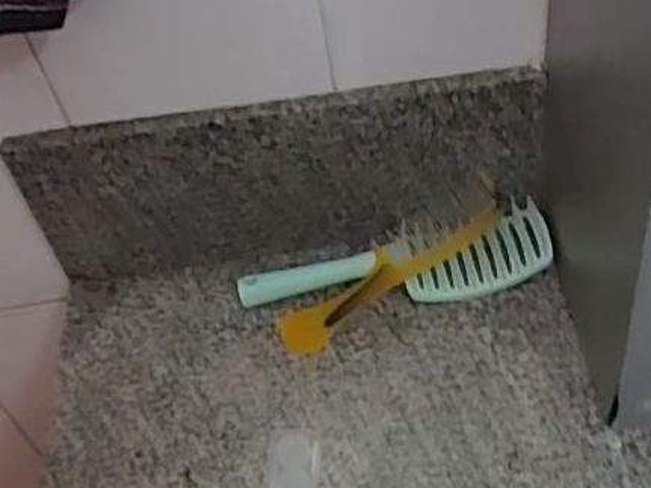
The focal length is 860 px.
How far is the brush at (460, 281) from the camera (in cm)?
70.4
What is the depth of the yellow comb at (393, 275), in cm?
68.1
